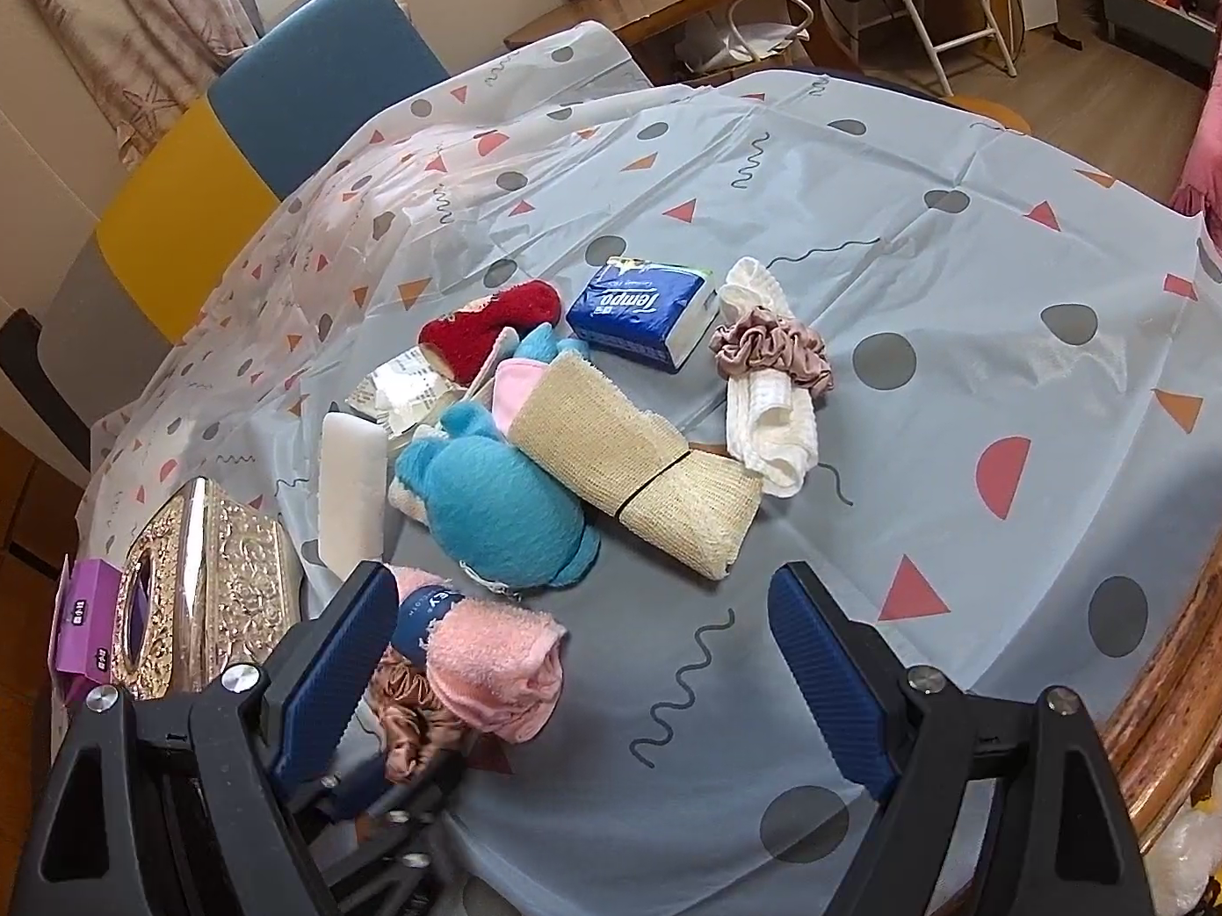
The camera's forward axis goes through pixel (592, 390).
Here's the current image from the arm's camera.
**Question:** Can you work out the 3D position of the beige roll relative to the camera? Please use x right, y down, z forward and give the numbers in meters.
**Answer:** (0.018, 0.018, 0.215)

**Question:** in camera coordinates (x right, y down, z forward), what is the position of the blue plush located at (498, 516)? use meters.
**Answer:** (-0.034, 0.041, 0.215)

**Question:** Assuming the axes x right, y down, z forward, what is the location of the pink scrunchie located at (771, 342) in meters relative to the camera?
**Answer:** (0.079, -0.030, 0.214)

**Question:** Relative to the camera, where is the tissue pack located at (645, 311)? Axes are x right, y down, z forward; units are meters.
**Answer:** (0.034, -0.055, 0.281)

